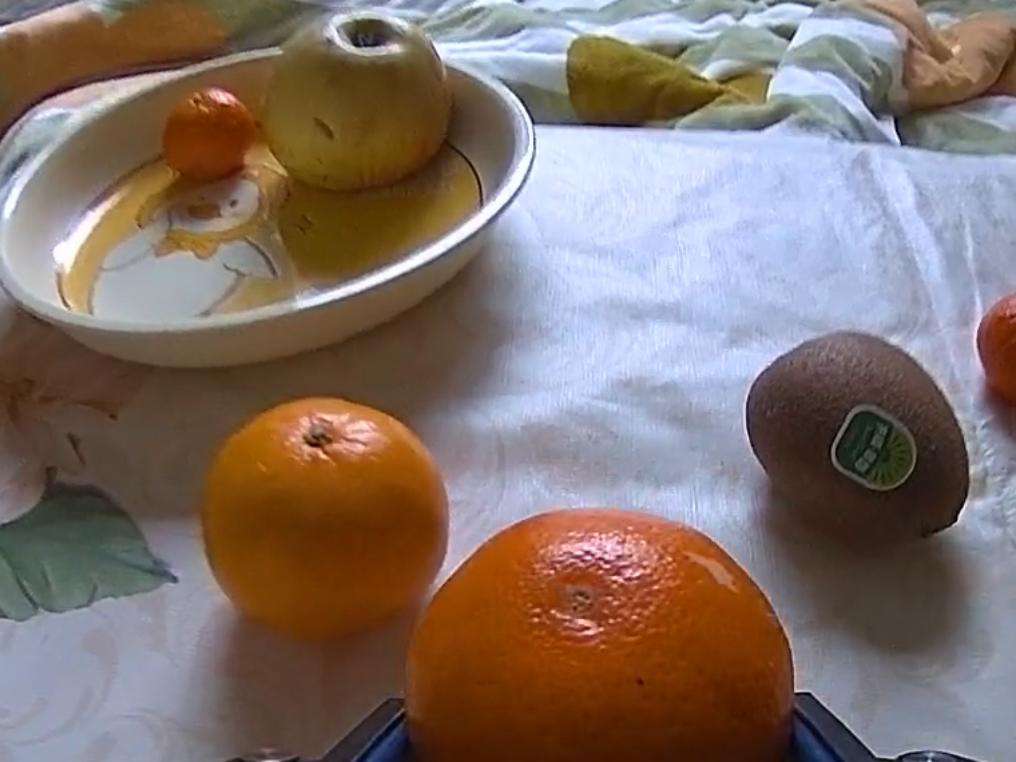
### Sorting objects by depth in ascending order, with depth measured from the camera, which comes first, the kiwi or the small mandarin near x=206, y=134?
The kiwi.

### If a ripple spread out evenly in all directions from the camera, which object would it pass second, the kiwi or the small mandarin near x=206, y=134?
The small mandarin.

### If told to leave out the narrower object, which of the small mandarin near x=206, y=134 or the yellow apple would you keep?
The yellow apple.

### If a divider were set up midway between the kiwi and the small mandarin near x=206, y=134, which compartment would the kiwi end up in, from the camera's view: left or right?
Right.

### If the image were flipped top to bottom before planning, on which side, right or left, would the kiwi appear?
Right.

